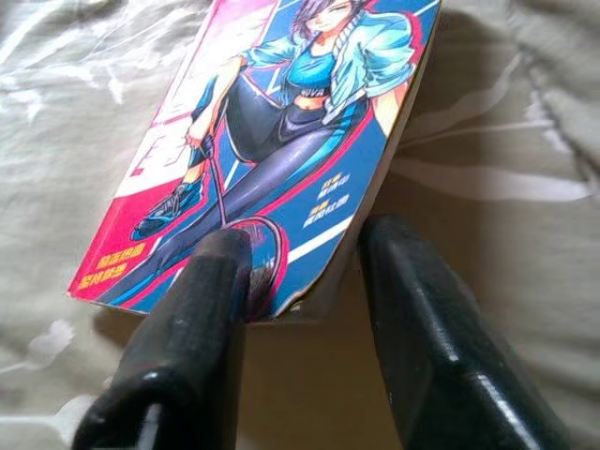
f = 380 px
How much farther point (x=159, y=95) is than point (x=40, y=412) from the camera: 5.4 cm.
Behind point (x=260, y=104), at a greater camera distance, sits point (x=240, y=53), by 4.1 cm.
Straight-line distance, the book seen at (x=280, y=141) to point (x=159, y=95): 11.0 cm.
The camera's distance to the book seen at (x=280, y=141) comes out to 15.0 cm.
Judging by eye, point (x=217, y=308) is 6.2 cm from the camera.
